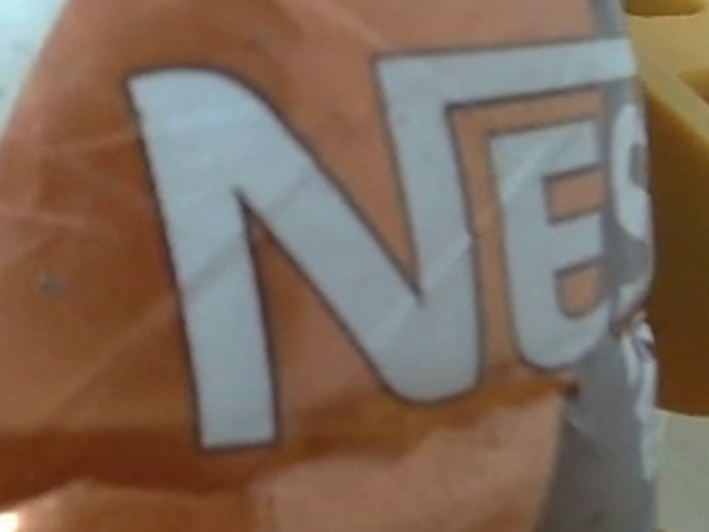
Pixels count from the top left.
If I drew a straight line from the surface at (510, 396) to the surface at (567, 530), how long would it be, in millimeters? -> 8 mm
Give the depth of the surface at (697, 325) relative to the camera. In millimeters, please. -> 78 mm
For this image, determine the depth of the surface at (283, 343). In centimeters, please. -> 4.7 cm
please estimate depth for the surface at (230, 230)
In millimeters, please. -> 45 mm
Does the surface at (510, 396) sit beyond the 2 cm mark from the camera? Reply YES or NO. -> YES
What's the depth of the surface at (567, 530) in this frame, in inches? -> 2.4 in
